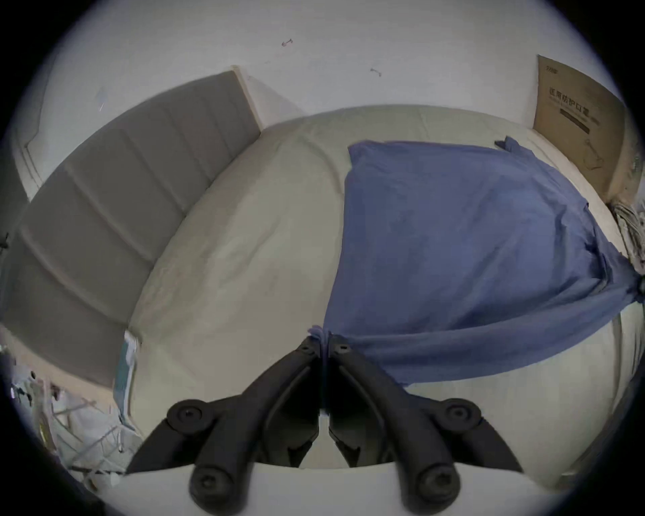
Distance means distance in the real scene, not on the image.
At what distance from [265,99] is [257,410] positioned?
3.450 ft

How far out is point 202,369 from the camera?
175 millimetres

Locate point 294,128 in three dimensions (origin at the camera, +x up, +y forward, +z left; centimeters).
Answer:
(50.3, 61.9, 10.7)

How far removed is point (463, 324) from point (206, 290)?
1.034 feet

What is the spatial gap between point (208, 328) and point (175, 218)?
1.162 feet

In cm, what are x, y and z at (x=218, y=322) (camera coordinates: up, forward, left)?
(-8.0, 20.9, 13.1)

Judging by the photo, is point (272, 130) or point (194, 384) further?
point (272, 130)

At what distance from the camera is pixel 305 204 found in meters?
0.298

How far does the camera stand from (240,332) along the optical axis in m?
0.196

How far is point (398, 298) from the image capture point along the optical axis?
0.172 meters

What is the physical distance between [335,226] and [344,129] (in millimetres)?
414

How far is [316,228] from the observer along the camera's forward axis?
0.850 ft

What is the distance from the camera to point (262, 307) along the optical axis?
0.683 ft

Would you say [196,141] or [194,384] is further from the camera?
[196,141]

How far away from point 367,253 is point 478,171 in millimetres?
276

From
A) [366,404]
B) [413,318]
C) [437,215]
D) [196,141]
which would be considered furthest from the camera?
[196,141]

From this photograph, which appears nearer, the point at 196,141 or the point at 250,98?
the point at 196,141

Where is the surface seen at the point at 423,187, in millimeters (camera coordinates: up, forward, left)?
(108, 251, -153)

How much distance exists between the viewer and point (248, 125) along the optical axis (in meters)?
0.652

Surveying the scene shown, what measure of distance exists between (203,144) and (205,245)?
0.391m

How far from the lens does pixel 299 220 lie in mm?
278

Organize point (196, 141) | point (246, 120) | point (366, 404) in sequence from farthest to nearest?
point (246, 120)
point (196, 141)
point (366, 404)

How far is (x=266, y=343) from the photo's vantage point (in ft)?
0.598
